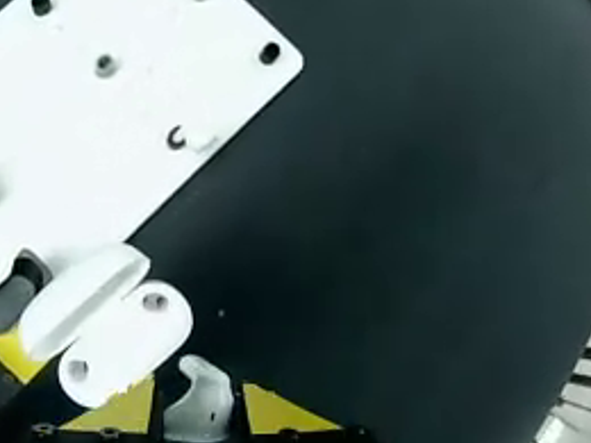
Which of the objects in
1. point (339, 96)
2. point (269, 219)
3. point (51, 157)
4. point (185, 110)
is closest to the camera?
point (51, 157)

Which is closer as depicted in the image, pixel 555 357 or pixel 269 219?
pixel 269 219

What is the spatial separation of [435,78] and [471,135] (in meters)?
0.051

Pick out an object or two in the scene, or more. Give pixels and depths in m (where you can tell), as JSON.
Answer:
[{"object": "white board", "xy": [146, 69], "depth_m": 0.261}, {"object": "open case", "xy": [105, 314], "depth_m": 0.140}, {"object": "small white earbud", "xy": [196, 398]}]

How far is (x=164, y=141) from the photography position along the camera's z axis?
26.2 centimetres

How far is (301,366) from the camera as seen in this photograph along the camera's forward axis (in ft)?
0.944

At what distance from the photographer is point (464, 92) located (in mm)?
352

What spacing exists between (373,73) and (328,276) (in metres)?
0.143

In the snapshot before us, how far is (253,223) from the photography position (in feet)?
0.932

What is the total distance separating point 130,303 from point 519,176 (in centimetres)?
33.1

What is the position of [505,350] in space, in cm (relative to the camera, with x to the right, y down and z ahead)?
(17.1, 10.2, 34.8)

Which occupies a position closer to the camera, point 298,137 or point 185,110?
point 185,110

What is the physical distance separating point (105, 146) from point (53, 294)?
0.472ft

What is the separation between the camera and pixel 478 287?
34.0cm

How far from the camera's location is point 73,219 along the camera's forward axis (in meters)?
0.241

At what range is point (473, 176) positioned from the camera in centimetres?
34.7

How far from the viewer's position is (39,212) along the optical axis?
9.23 inches

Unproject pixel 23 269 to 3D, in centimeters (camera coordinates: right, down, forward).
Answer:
(-13.1, 2.5, 20.6)
